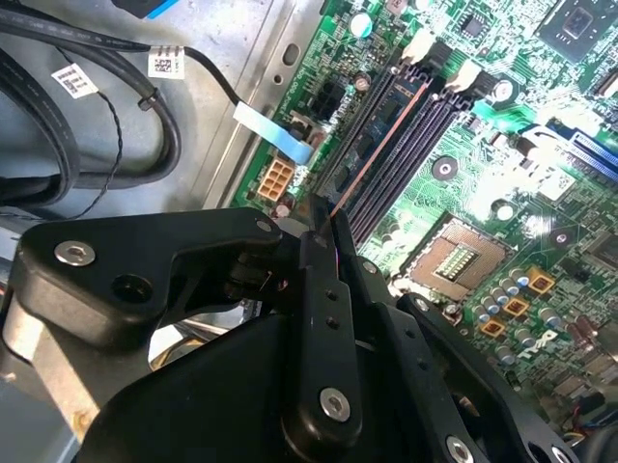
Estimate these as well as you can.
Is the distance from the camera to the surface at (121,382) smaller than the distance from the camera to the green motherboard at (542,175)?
Yes
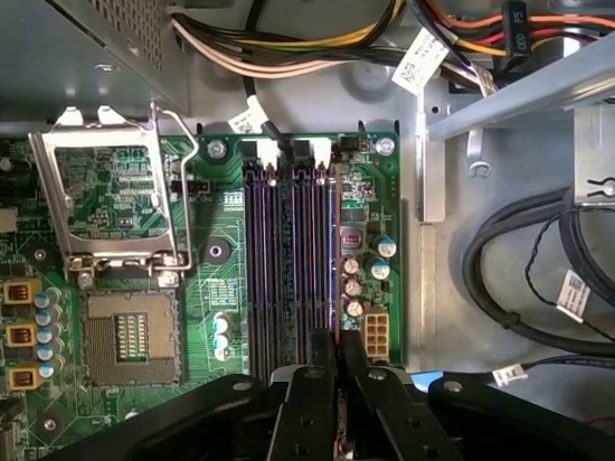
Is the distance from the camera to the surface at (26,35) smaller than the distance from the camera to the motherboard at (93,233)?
Yes
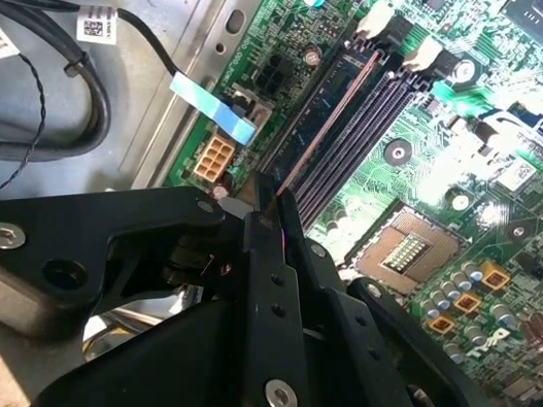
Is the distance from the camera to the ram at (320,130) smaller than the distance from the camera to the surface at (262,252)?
No
